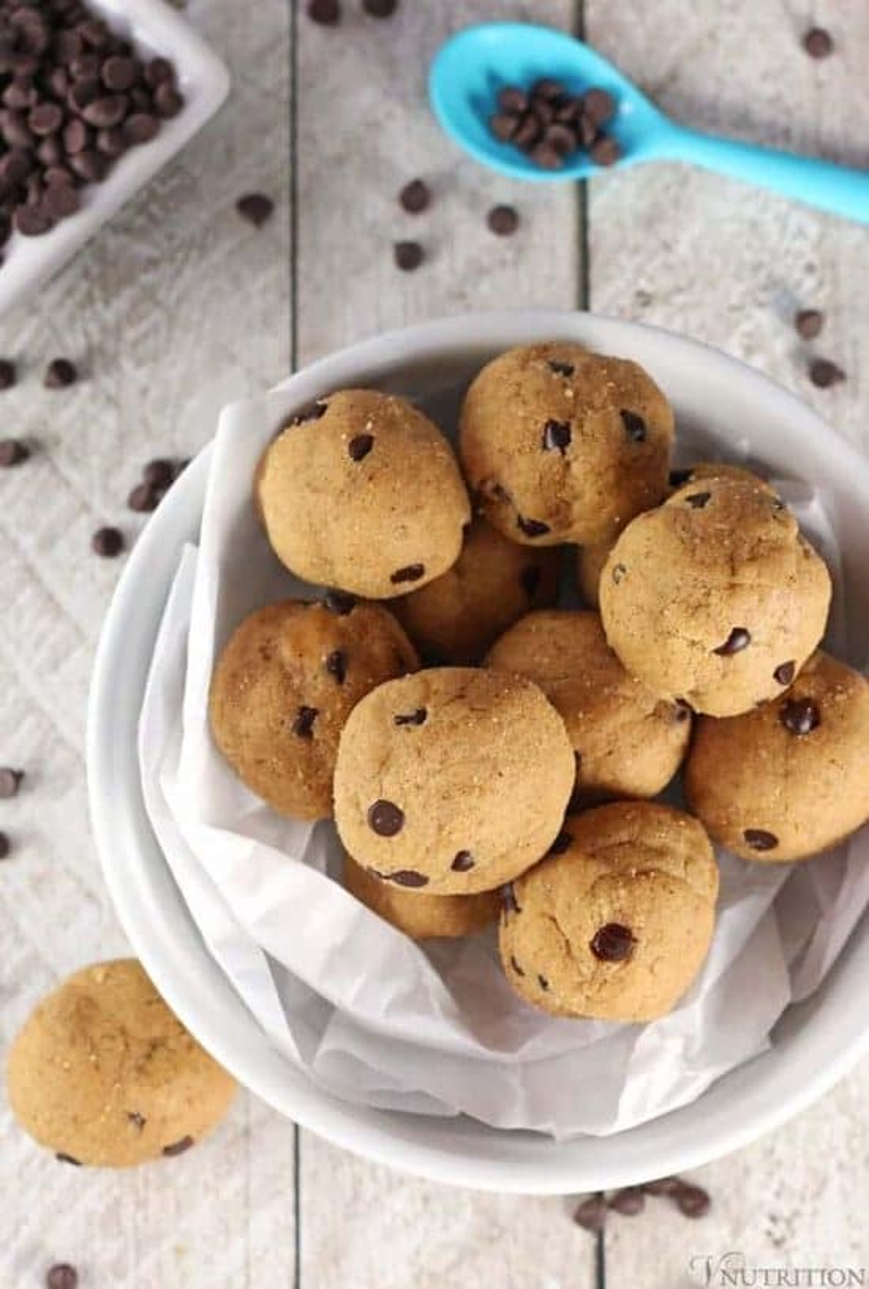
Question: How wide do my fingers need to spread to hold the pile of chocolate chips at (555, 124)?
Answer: It's about 2.4 centimeters across.

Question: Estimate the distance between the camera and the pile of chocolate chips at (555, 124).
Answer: Depth: 47.9 centimeters.

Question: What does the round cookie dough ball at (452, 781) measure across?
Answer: Looks like 3.6 centimeters.

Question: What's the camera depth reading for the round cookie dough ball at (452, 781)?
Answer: That's 35.6 centimeters.

